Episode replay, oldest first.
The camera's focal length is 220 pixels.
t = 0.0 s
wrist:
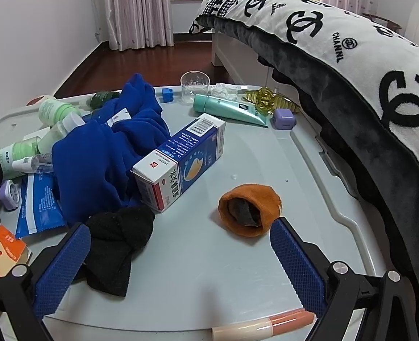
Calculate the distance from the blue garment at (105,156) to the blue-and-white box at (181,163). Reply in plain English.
In the real scene, the blue garment at (105,156) and the blue-and-white box at (181,163) are separated by 72 mm, point to point.
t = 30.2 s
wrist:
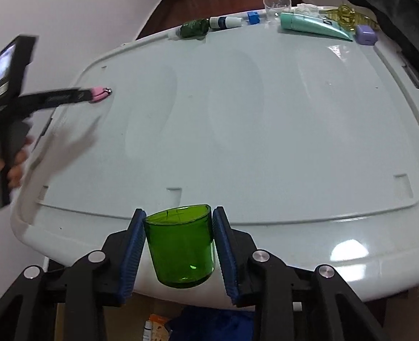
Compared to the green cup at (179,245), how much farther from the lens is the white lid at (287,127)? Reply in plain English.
The camera's distance to the white lid at (287,127) is greater than its distance to the green cup at (179,245) by 110 mm.
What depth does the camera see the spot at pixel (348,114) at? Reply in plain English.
The spot at pixel (348,114) sits 200 mm from the camera.
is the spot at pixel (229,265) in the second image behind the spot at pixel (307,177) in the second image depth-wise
Nope.
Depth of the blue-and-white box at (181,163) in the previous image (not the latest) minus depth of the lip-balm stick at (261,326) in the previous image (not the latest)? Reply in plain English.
The blue-and-white box at (181,163) in the previous image (not the latest) is farther from the camera than the lip-balm stick at (261,326) in the previous image (not the latest) by 73 mm.
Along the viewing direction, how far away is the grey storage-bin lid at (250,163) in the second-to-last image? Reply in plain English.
The grey storage-bin lid at (250,163) in the second-to-last image has a depth from the camera of 278 mm.
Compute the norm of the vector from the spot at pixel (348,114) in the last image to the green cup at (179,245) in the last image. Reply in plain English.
The estimated distance from the green cup at (179,245) in the last image to the spot at pixel (348,114) in the last image is 212 mm.
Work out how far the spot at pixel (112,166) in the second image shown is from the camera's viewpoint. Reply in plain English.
In camera coordinates, the spot at pixel (112,166) in the second image shown has a depth of 256 mm.
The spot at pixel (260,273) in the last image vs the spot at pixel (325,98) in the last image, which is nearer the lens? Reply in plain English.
For the spot at pixel (260,273) in the last image versus the spot at pixel (325,98) in the last image, closer to the camera is the spot at pixel (260,273) in the last image.
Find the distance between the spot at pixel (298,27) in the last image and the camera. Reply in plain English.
Relative to the camera, the spot at pixel (298,27) in the last image sits at a depth of 272 mm.
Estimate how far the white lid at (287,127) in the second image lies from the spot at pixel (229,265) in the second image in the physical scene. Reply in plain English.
Taking depth into account, the spot at pixel (229,265) in the second image and the white lid at (287,127) in the second image are 171 mm apart.
